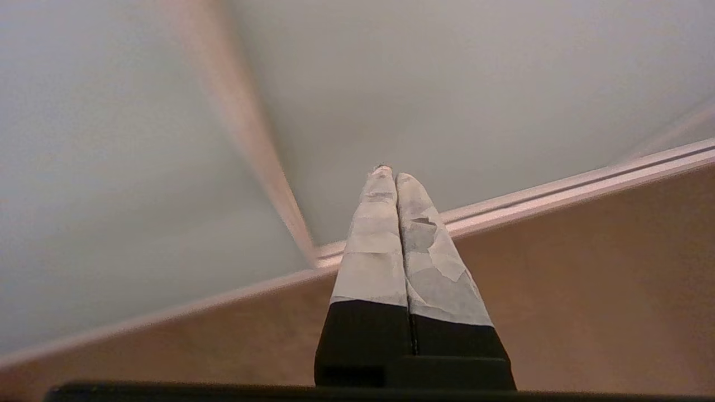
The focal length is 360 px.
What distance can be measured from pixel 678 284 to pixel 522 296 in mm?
421

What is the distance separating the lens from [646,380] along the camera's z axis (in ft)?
2.709

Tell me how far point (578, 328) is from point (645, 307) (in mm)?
188

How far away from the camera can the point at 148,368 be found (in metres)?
0.782

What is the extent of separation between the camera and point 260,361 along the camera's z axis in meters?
0.800

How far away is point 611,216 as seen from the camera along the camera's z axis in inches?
39.25

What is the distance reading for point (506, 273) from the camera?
36.09 inches

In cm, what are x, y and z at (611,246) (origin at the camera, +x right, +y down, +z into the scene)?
(68.5, 11.7, 95.8)

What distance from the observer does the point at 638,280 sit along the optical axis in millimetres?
919

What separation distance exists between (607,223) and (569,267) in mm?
188

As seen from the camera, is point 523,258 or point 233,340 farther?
point 523,258

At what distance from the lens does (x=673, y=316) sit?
886 mm

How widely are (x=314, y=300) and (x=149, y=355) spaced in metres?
0.381

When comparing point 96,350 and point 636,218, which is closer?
point 96,350

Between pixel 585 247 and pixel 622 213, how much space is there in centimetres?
17.0

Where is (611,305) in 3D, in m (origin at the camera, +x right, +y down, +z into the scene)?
(0.637, 0.258, 0.893)

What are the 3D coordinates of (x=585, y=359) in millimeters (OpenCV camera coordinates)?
(537, 371, 840)

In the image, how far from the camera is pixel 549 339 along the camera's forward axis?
2.808ft

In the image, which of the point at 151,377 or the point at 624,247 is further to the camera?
the point at 624,247

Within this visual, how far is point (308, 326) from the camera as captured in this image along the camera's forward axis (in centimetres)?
83.4

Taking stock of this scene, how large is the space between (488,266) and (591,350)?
11.87 inches
